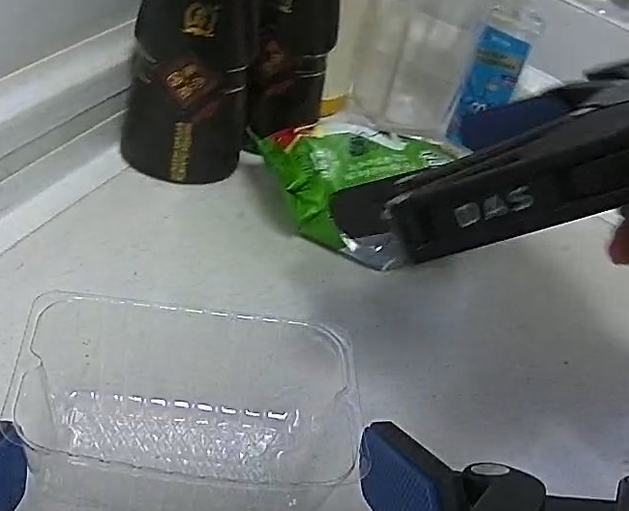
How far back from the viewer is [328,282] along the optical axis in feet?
1.062

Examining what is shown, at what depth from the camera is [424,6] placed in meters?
0.392

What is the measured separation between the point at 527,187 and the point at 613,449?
0.160 m

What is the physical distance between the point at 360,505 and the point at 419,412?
0.179 feet

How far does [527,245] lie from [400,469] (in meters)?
0.294

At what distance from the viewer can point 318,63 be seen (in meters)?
0.371

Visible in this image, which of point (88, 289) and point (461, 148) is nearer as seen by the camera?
point (88, 289)

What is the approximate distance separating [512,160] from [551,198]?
0.049ft

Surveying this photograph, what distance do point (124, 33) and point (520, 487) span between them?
309 mm

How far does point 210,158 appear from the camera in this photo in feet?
1.154

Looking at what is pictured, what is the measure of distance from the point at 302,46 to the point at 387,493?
0.280 metres

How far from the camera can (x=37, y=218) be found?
30.7cm

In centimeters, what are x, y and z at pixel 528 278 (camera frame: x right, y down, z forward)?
(11.3, 1.2, 36.4)

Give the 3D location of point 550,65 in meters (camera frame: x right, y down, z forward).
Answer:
(0.155, -0.120, 0.432)

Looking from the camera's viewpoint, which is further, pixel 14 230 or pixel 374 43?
pixel 374 43

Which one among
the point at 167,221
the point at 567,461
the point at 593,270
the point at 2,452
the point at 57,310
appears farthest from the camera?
the point at 593,270

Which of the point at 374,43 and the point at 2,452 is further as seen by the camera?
the point at 374,43

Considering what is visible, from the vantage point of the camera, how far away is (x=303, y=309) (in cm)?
30.6

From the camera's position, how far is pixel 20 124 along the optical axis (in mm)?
287

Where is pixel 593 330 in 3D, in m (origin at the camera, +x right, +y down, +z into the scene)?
(0.143, 0.037, 0.344)

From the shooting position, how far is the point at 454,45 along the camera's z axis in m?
0.404

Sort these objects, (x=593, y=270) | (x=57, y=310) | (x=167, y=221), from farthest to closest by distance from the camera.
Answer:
1. (x=593, y=270)
2. (x=167, y=221)
3. (x=57, y=310)

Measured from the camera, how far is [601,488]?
0.875ft
